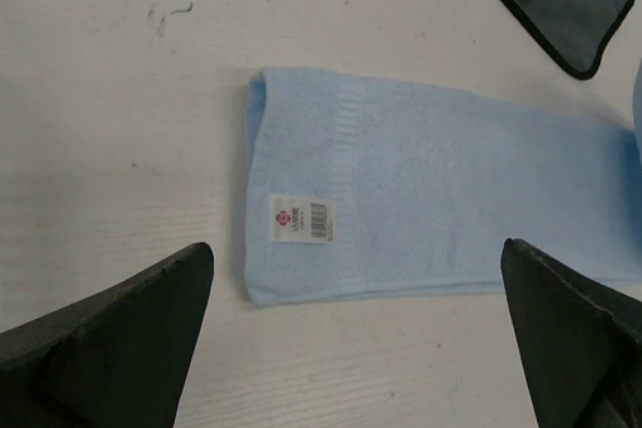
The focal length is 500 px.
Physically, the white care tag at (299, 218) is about 4.3 cm in length.
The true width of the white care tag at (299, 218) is 2.9 cm.
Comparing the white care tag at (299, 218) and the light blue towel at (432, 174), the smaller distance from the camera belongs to the white care tag.
